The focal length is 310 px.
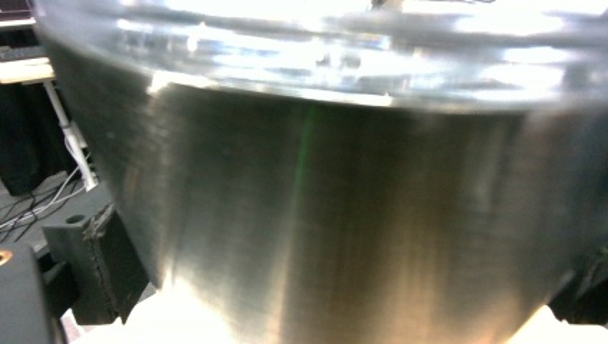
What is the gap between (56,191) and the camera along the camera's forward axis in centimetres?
172.2

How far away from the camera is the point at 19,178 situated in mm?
1641

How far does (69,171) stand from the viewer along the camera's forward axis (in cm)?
178.0

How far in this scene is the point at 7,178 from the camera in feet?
5.339

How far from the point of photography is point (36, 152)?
5.322 feet

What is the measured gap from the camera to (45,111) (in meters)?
1.587

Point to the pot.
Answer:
(323, 215)

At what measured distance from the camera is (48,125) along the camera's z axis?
5.314 ft

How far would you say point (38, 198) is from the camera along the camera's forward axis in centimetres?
167.4
